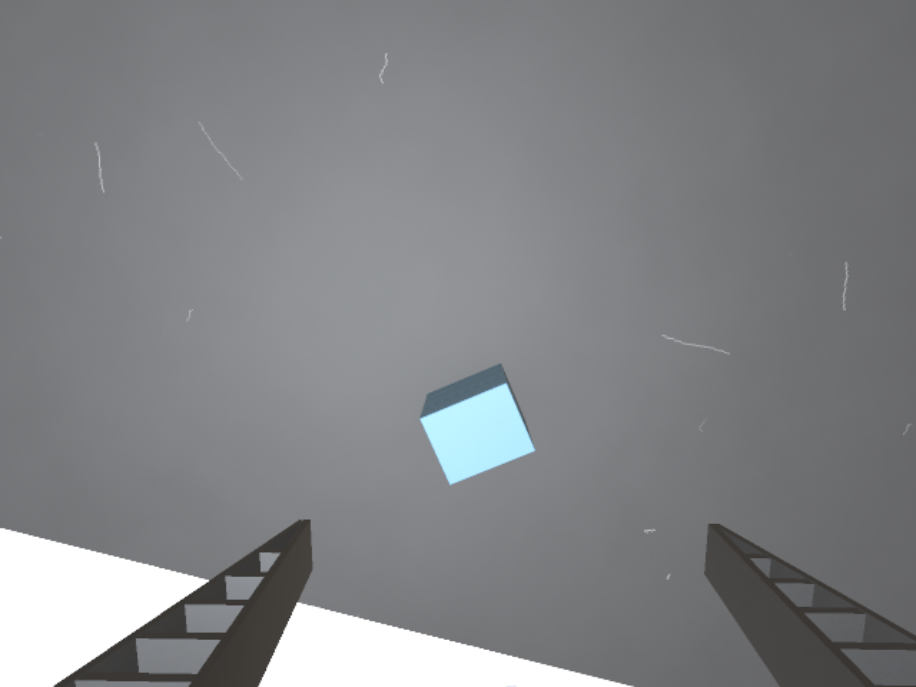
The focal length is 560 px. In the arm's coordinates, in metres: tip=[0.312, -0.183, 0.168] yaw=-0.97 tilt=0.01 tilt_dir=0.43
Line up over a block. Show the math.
Block: at (475, 424)
Going straight down, the gripper lands at: (491, 422)
Error right in the image ≈ -0.007 m
Error up in the image ≈ -0.001 m
Image right, in the arm's axes = (cos(yaw), sin(yaw)) = (cos(-0.97), sin(-0.97)) = (0.565, -0.825)
Image up, in the arm's axes = (-sin(yaw), cos(yaw)) = (0.825, 0.565)
Move = error right × image right + error up × image up = -0.007 × (0.565, -0.825) + (-0.001) × (0.825, 0.565) = (-0.005, 0.005) m
Target = tip + move = (0.312, -0.183) + (-0.005, 0.005) = (0.307, -0.178) m
Length of the move = √((-0.005)² + 0.005²) = 0.007 m
Lined up to begin with (within 0.02 m)? 0.007 < 0.02, so yes
